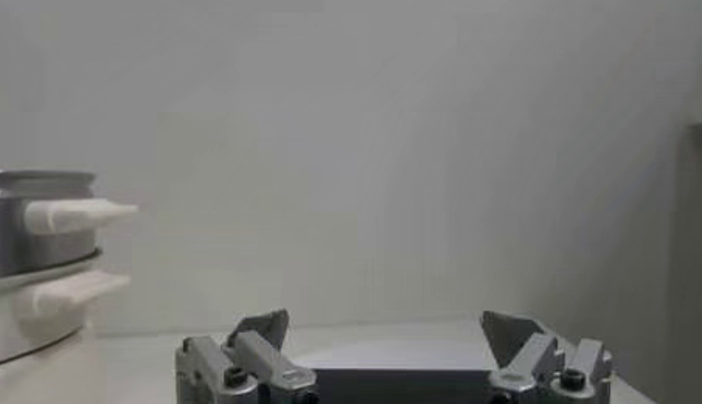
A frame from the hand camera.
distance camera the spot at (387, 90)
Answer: around 72.7 cm
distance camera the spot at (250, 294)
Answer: around 72.8 cm
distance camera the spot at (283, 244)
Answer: around 72.8 cm
